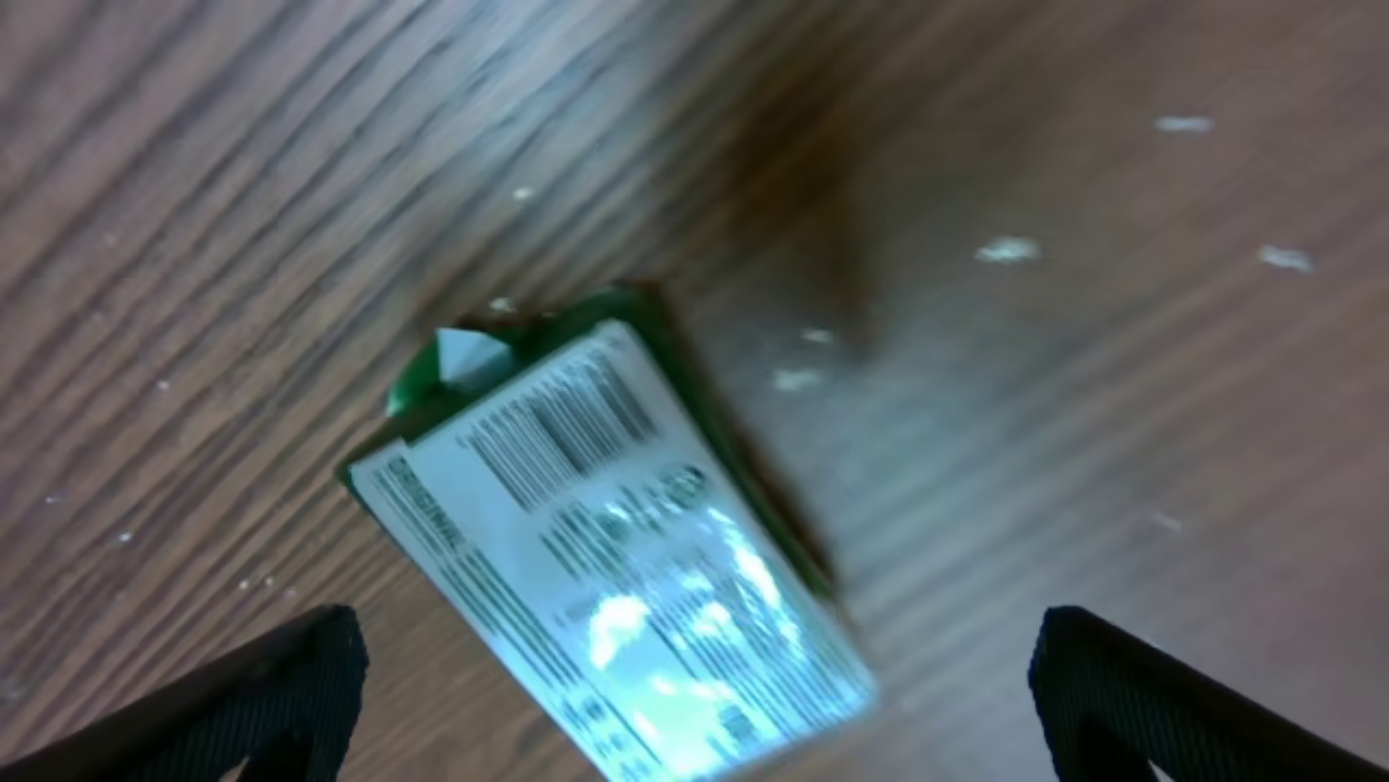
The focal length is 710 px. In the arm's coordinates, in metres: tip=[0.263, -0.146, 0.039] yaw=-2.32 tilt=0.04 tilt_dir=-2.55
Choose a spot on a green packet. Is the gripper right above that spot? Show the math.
Green packet: at (552, 478)
Spot straight below the gripper: (683, 552)
Gap right in the picture ≈ -0.020 m
Gap up in the picture ≈ 0.014 m
Picture right, in the arm's axes = (cos(yaw), sin(yaw)) = (cos(-2.32), sin(-2.32)) = (-0.681, -0.732)
Picture up, in the arm's axes = (-sin(yaw), cos(yaw)) = (0.732, -0.681)
Move = gap right × picture right + gap up × picture up = -0.020 × (-0.681, -0.732) + 0.014 × (0.732, -0.681) = (0.024, 0.005) m
Goal = tip + move = (0.263, -0.146) + (0.024, 0.005) = (0.287, -0.141) m
Length of the move = √(0.024² + 0.005²) = 0.025 m
Lined up (within 0.02 m)? 0.025 ≥ 0.02, so no
